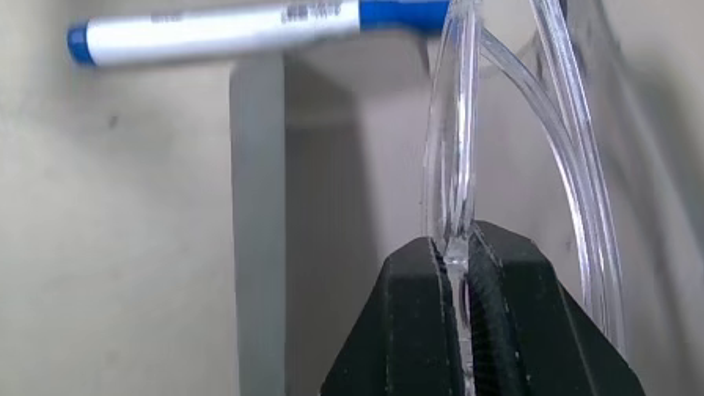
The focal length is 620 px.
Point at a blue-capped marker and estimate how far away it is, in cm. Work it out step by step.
Pixel: (201, 35)
Endpoints: (256, 7), (260, 49)
Span in pixels = sqrt((260 - 256)^2 + (49 - 7)^2) = 42 px
Actual span ≈ 1.4 cm
Distance = focal length * actual span / span in pixels = 620 * 1.4 / 42 = 20.7 cm
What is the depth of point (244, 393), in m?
0.159
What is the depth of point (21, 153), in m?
0.196
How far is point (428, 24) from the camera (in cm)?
19.3
